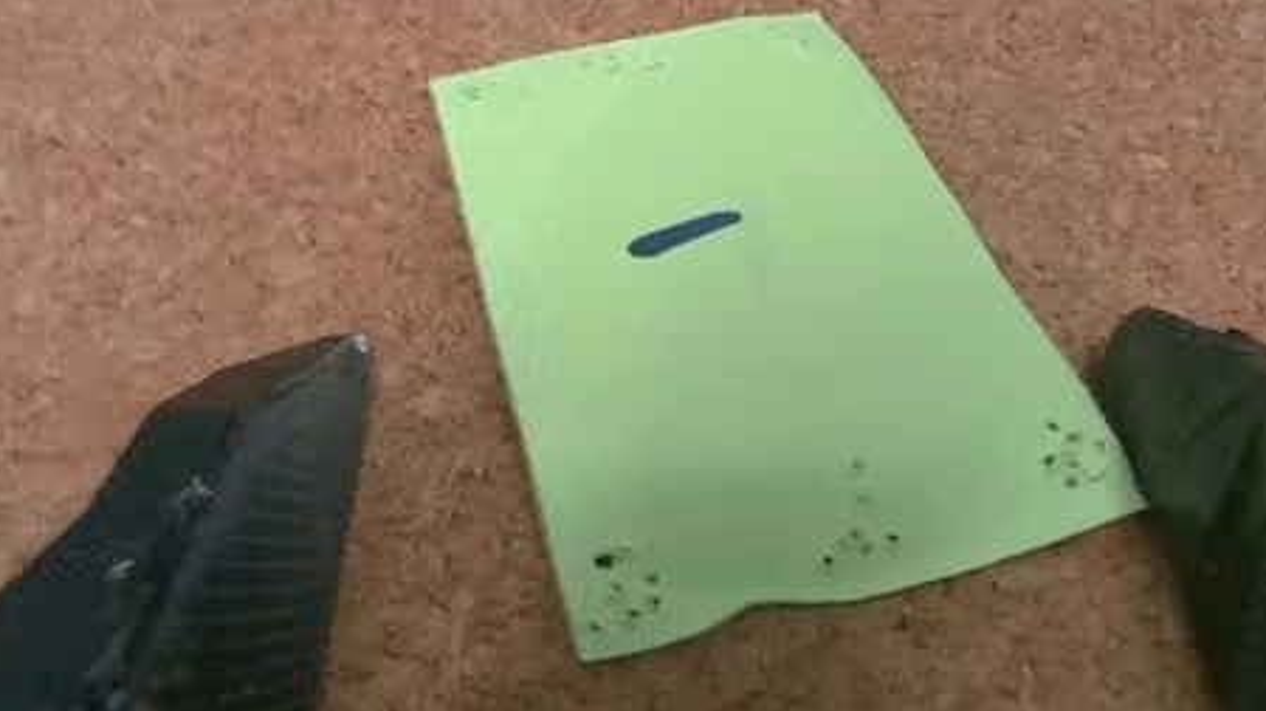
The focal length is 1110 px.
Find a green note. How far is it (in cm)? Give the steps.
Pixel: (788, 393)
Edges: (508, 375), (986, 254)
Size in the image = √((986 - 508)² + (375 - 254)²) = 493 px
Physical size ≈ 5.0 cm
Depth = focal length · physical size / size in the image = 1110 · 5.0 / 493 = 11.3 cm
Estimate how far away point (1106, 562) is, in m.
0.09
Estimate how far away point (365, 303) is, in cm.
11.3
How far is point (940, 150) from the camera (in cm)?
12.5
